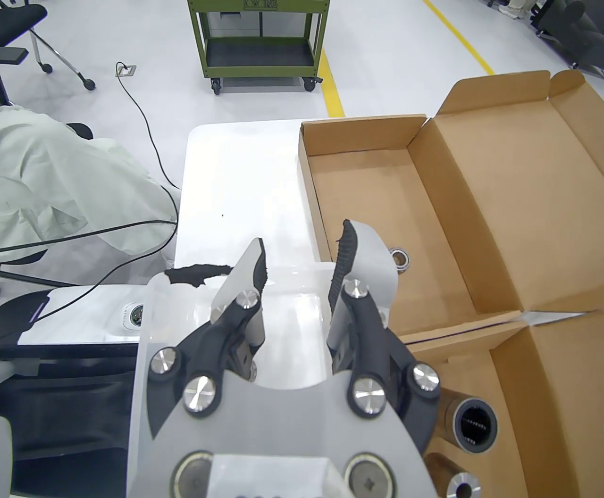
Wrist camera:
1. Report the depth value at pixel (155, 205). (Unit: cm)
56.8
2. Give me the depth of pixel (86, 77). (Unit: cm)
130.8
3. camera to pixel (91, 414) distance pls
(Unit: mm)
465
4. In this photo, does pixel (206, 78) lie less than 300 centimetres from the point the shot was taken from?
Yes
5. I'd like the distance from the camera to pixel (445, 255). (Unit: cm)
32.8
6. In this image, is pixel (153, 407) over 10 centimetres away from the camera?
No
